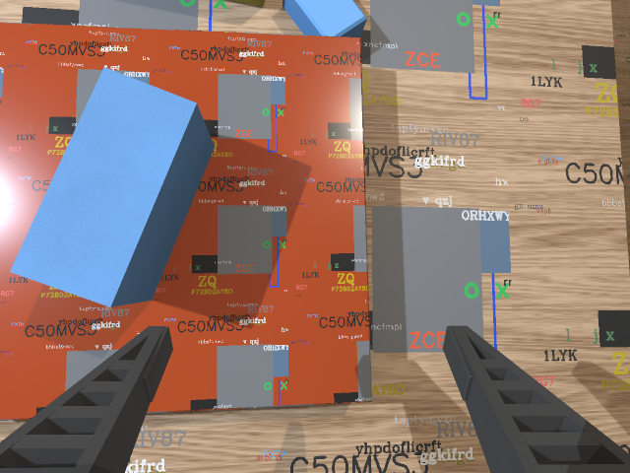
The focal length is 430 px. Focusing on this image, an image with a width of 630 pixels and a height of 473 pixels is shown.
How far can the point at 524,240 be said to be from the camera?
0.250m

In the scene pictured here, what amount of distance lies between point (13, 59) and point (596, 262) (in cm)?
32.7

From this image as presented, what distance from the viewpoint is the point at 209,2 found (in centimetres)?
24.4

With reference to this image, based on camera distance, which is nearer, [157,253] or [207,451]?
[157,253]

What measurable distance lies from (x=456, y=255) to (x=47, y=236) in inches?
7.82

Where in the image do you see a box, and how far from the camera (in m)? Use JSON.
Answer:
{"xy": [241, 236], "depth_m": 0.203}

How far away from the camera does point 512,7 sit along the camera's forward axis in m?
0.265

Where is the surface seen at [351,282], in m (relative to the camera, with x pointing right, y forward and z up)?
(0.018, 0.207, -0.022)

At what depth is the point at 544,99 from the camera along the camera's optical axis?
0.261 metres

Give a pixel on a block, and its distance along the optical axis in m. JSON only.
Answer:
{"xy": [118, 194], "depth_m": 0.149}

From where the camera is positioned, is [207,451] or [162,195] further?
[207,451]

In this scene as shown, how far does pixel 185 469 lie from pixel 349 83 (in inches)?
8.39

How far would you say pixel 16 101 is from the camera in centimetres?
19.9

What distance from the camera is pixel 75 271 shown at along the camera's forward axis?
0.145m

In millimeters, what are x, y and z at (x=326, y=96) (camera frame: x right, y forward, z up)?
(6, 215, 70)

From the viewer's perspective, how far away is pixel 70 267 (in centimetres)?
14.5

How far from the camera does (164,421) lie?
0.720ft

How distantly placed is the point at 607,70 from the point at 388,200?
0.543 ft
